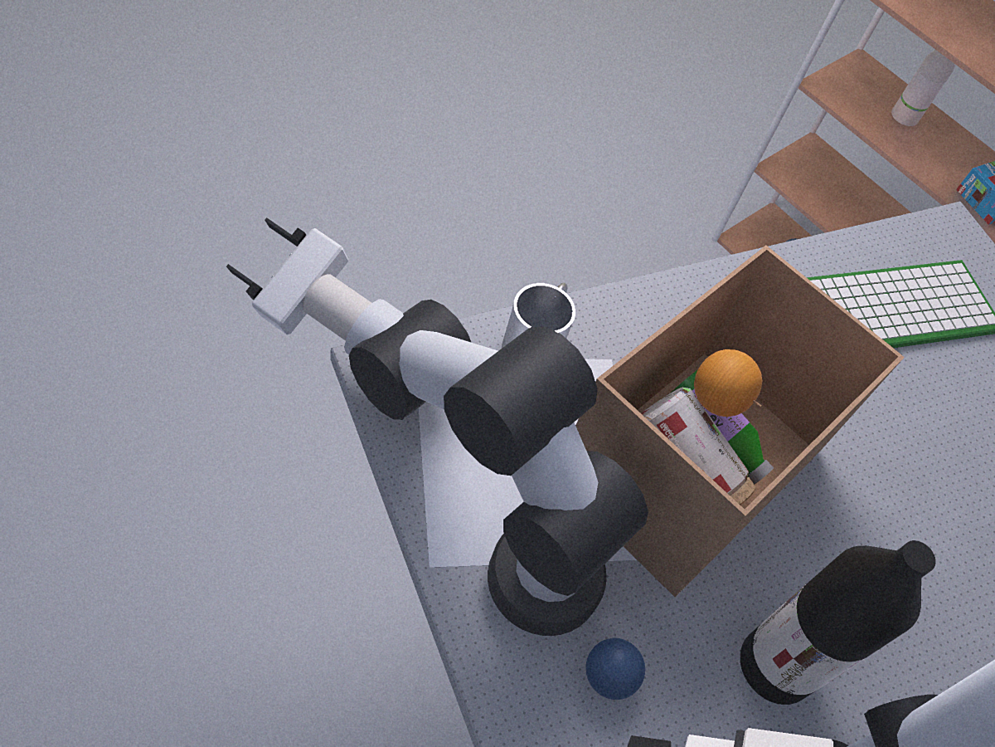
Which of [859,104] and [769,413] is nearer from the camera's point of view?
[769,413]

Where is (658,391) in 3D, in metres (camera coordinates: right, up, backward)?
(0.209, -0.023, -1.287)

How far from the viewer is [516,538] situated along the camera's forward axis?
984 millimetres

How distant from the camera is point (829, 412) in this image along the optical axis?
1226mm

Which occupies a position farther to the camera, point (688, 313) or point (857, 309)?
point (857, 309)

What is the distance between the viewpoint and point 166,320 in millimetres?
2125

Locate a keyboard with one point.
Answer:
[914, 302]

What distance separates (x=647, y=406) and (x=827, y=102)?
3.691 ft

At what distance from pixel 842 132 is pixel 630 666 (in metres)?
2.233

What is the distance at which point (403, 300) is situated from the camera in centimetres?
225.7

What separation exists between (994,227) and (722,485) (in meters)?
1.206

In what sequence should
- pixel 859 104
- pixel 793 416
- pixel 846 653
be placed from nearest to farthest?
pixel 846 653 < pixel 793 416 < pixel 859 104

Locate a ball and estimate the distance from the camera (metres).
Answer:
(615, 668), 1.021 metres

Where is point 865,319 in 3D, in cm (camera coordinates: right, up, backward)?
(51.8, 7.5, -140.1)

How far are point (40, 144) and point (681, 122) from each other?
164.4 cm

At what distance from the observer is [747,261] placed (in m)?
1.144

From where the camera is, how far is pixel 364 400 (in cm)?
121.6

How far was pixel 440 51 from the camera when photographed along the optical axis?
9.008 feet

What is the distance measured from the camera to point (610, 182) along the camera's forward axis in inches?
101.34
